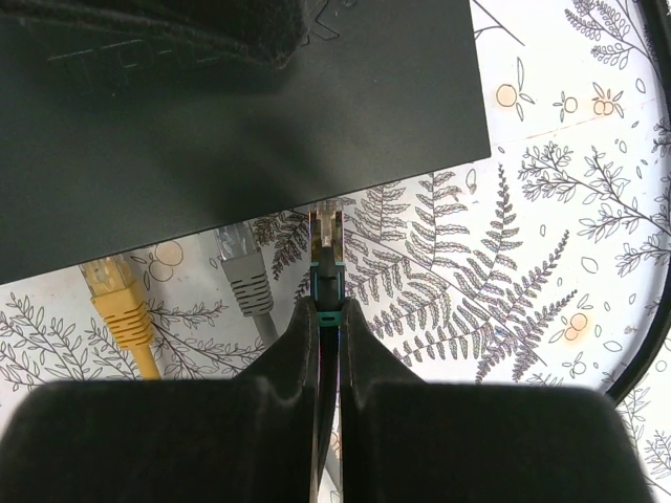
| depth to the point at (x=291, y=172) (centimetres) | 12.4 |
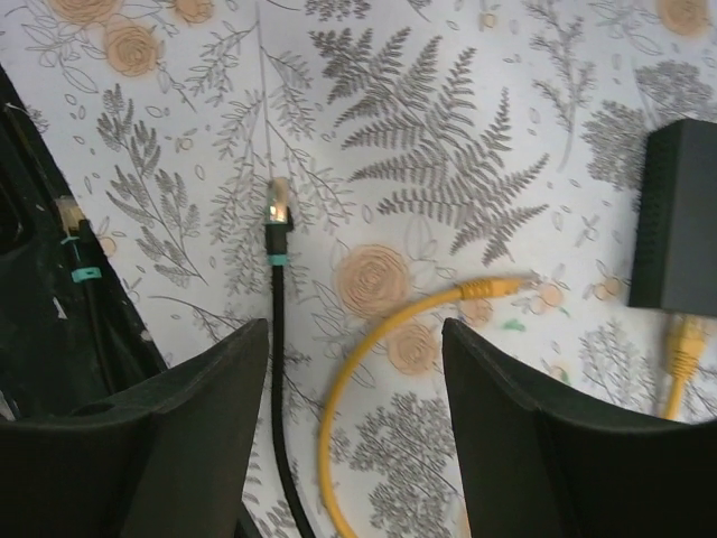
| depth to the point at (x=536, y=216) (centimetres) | 24.2 |
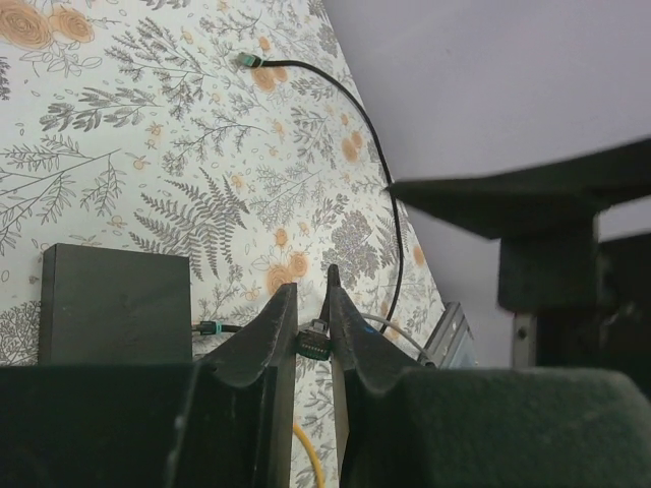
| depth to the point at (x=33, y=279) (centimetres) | 26.4 |
